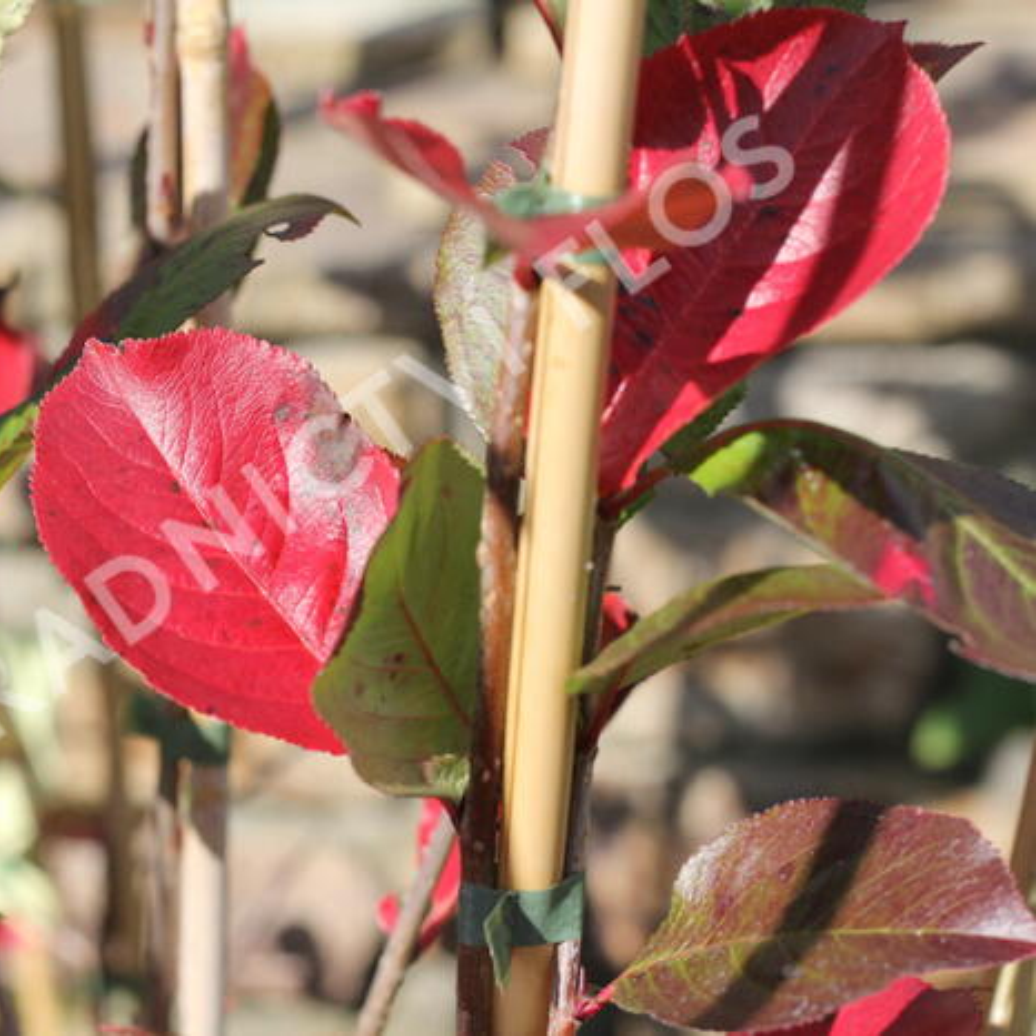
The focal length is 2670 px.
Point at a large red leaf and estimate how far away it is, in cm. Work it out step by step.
Position in the image: (214, 516)
Edges: (130, 343), (321, 748)
Apparent size = sqrt((321 - 130)^2 + (748 - 343)^2) = 448 px
Actual size ≈ 5.8 cm
Distance = focal length * actual size / apparent size = 2670 * 5.8 / 448 = 34.6 cm
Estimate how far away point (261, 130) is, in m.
0.48
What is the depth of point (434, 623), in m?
0.33
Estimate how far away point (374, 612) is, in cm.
32.2
